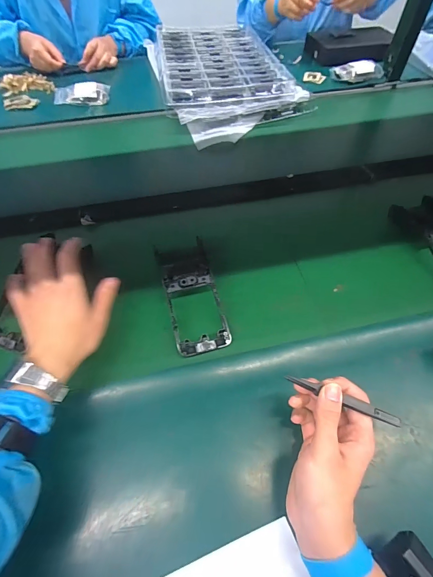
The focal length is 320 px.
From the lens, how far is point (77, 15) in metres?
0.903

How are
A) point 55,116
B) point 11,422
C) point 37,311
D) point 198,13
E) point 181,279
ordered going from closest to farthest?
point 11,422, point 37,311, point 181,279, point 55,116, point 198,13

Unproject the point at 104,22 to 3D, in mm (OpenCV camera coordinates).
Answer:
(-327, -782, 932)

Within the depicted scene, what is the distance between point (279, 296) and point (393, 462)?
0.244 m

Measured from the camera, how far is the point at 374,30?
93.1 cm

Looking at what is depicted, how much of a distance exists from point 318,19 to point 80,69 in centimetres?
79.9

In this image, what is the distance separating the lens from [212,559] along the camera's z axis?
1.014 ft

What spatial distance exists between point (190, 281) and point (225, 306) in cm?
6.2

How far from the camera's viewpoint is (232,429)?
38.6 centimetres

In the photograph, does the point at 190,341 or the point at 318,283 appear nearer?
the point at 190,341

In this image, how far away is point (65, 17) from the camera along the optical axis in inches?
35.45

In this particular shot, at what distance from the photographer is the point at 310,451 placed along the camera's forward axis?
0.277m

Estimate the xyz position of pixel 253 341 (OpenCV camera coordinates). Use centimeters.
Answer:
(5.0, 7.1, 43.0)

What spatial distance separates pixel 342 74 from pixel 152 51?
0.526 meters

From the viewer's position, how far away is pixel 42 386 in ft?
1.025

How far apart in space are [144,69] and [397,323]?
3.164ft

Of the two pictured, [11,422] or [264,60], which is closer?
[11,422]

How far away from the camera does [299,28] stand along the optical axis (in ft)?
3.515

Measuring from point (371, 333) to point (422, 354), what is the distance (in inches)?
2.59

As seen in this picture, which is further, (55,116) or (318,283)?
(55,116)

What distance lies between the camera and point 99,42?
881 mm

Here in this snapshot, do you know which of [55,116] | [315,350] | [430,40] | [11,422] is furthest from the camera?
[430,40]

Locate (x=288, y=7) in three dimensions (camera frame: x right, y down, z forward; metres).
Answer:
(0.191, -0.749, 0.847)
